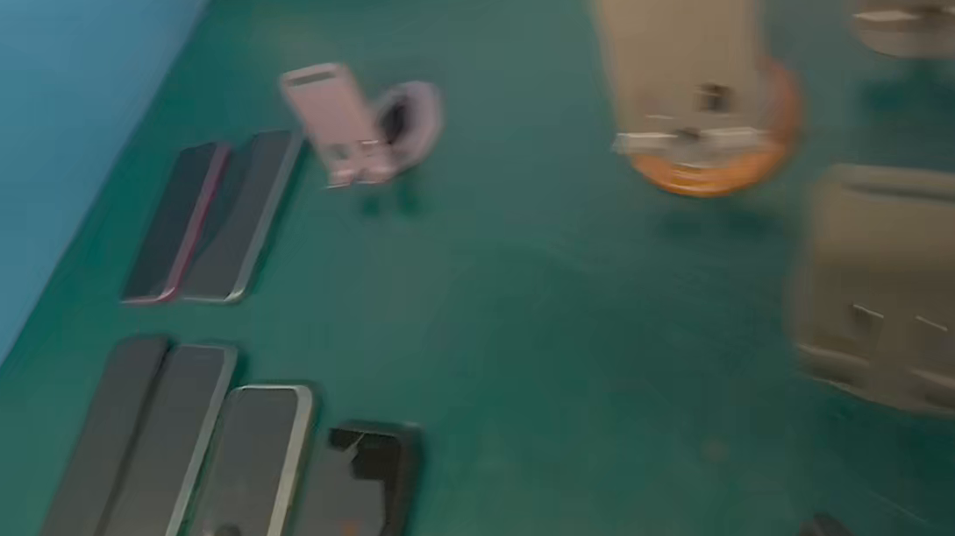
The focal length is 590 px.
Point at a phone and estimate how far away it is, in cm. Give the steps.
Position in the image: (174, 231)
Opposite edges: (145, 303), (210, 143)
Span in the image = sqrt((210 - 145)^2 + (303 - 143)^2) = 173 px
Physical span: about 15.0 cm
Distance from the camera = focal length * physical span / span in the image = 590 * 15.0 / 173 = 51.2 cm
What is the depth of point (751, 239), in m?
0.30
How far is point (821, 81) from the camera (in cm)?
31.8
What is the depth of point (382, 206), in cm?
43.0
